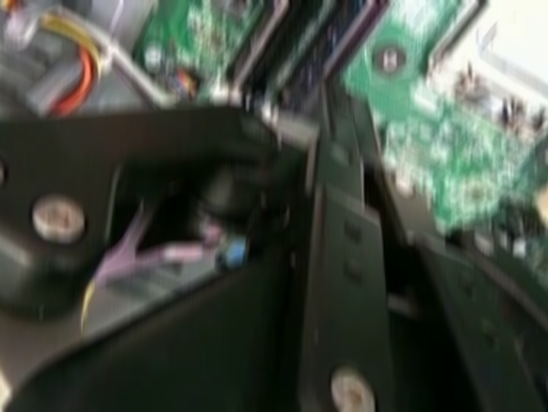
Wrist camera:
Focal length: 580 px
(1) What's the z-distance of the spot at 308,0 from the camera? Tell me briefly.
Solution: 18.4 cm.
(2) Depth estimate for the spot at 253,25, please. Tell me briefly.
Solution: 18.6 cm from the camera.
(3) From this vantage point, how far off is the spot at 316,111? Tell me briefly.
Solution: Roughly 15.5 cm from the viewpoint.
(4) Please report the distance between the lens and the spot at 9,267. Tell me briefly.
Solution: I'd estimate 7.1 cm.
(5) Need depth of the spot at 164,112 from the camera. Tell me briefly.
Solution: I'd estimate 10.8 cm.
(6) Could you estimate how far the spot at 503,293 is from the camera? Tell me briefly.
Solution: Maybe 11.3 cm.
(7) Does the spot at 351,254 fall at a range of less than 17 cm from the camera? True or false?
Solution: True.
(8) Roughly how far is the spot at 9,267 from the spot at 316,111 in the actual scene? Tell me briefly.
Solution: The distance is about 10.1 cm.
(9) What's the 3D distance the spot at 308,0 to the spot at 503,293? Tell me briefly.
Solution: Straight line: 11.6 cm.
